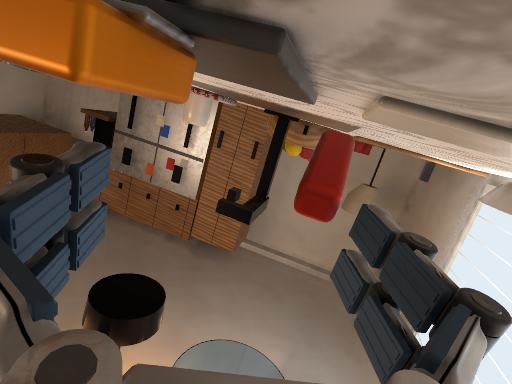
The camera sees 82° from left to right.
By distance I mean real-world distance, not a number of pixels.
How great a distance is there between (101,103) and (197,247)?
8.508 feet

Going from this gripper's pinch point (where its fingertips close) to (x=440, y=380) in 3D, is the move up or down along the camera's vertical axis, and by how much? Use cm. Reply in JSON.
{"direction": "down", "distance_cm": 2.9}

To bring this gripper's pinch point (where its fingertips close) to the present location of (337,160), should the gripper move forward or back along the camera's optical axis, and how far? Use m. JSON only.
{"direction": "back", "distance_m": 0.031}

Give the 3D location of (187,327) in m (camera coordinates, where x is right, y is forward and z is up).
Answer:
(-0.570, 2.455, -1.127)

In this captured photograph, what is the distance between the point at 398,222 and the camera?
3.69 m

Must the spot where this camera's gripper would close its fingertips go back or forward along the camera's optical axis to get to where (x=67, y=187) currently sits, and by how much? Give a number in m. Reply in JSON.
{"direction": "back", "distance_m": 0.051}

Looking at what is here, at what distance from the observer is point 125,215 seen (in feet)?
12.73

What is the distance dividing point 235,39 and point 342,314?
3.60 meters

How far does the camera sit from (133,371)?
49 millimetres

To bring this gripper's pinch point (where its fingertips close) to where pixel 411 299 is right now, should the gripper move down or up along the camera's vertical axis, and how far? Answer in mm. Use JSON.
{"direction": "down", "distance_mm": 25}

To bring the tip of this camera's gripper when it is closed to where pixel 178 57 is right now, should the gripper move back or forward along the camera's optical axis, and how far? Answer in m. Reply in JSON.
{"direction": "back", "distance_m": 0.038}

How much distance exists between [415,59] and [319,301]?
3.60m

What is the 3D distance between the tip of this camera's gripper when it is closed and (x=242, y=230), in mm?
3533

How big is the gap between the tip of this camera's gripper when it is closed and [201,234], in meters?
3.54

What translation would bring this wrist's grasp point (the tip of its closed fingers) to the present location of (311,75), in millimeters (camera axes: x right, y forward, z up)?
(46, 38, 87)

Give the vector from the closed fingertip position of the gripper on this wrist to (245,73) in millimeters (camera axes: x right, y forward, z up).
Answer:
(4, 39, 89)

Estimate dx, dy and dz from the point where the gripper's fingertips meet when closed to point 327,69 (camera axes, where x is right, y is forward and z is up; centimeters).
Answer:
(4.8, 0.6, 7.8)

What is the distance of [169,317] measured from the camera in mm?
2505

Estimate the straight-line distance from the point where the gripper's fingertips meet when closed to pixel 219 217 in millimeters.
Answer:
3382

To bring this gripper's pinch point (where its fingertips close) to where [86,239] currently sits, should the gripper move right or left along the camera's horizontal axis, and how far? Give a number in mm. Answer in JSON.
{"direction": "left", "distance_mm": 61}
